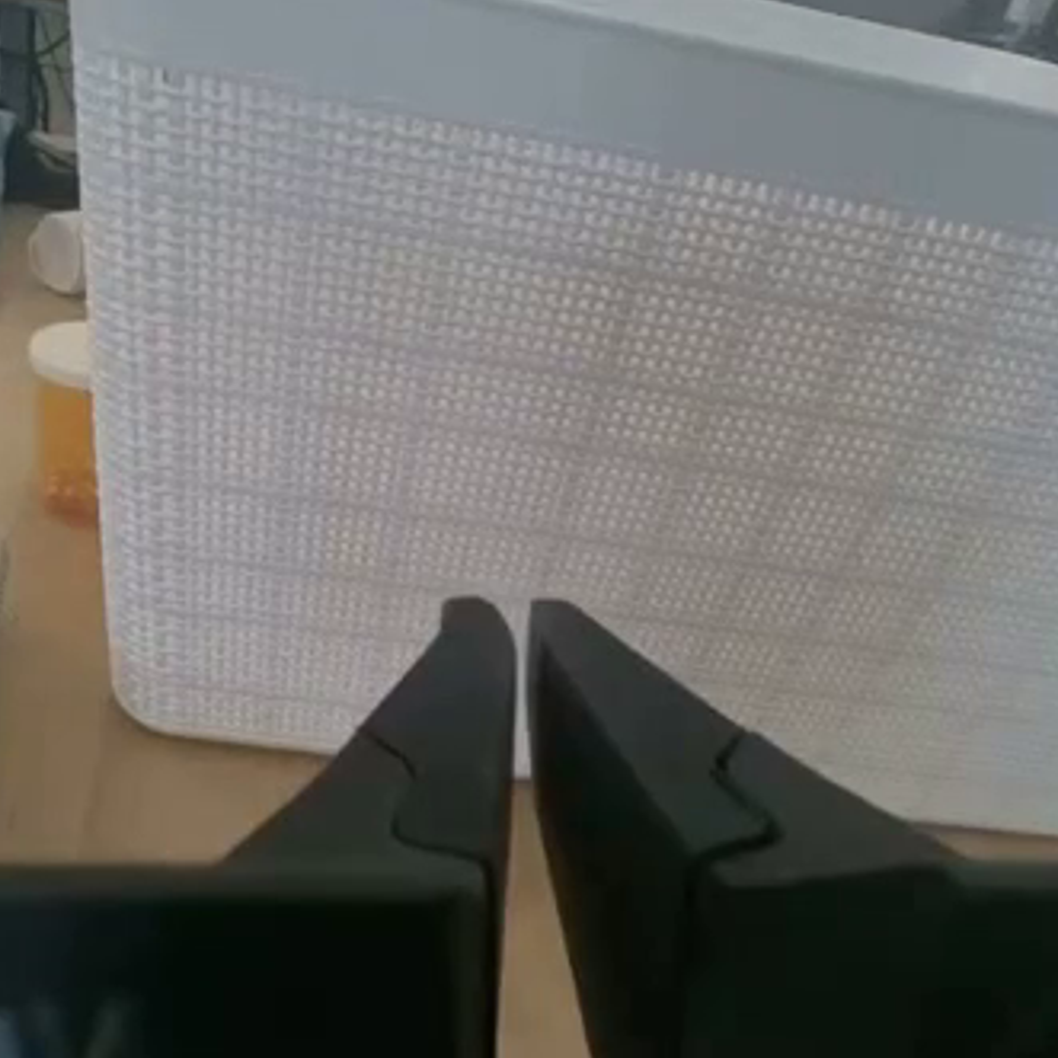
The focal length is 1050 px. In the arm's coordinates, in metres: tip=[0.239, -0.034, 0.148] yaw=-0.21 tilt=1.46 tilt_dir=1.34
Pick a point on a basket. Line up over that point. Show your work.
Basket: at (749, 429)
Going straight down, the gripper lands: below the image
Error right in the image: about 0.065 m
Error up in the image: about 0.123 m
Image right, in the arm's axes = (cos(yaw), sin(yaw)) = (cos(-0.21), sin(-0.21)) = (0.978, -0.208)
Image up, in the arm's axes = (-sin(yaw), cos(yaw)) = (0.208, 0.978)
Move = error right * image right + error up * image up = 0.065 * (0.978, -0.208) + 0.123 * (0.208, 0.978) = (0.089, 0.107) m
New position = tip + move = (0.239, -0.034) + (0.089, 0.107) = (0.328, 0.073) m
Length of the move = sqrt(0.089^2 + 0.107^2) = 0.139 m
Lined up before moving (within 0.02 m)? 0.139 >= 0.02, so no
